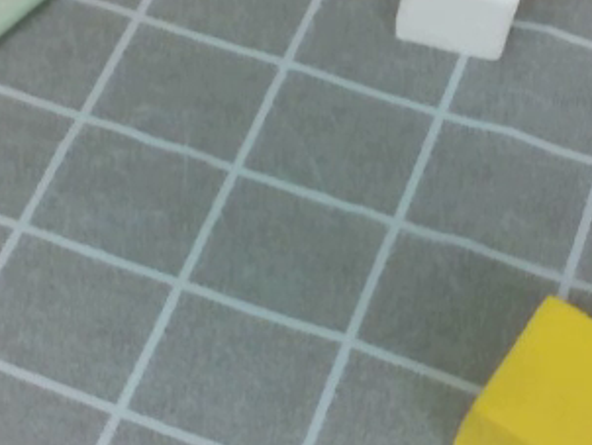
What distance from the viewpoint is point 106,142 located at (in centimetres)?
33.6

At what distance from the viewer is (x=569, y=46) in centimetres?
35.5

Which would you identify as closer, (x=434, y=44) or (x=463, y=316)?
(x=463, y=316)

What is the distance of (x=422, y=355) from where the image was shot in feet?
1.007

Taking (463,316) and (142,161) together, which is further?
(142,161)

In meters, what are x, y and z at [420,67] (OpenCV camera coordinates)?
(0.036, -0.045, 0.350)

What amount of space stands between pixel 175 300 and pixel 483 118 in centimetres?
10.3

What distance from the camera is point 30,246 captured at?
0.320m

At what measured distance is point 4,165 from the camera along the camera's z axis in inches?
13.07

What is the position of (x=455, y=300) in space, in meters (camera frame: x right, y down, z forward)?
(0.042, 0.021, 0.315)

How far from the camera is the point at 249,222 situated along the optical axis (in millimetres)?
325

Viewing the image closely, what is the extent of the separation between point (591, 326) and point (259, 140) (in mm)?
111

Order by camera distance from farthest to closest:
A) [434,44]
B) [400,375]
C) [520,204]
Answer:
[434,44] → [520,204] → [400,375]

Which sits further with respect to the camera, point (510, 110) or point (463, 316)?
point (510, 110)

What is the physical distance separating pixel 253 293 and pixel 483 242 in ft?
0.209

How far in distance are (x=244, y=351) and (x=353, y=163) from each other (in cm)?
6.5

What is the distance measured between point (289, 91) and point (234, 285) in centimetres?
6.4

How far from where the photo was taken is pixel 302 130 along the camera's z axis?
1.114 feet

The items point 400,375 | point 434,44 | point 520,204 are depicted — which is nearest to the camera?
point 400,375

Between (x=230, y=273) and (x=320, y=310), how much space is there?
0.086ft

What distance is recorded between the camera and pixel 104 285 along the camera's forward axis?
12.40 inches

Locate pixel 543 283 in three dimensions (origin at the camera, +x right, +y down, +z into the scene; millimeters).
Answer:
(66, 16, 318)

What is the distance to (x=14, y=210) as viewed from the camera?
325 millimetres
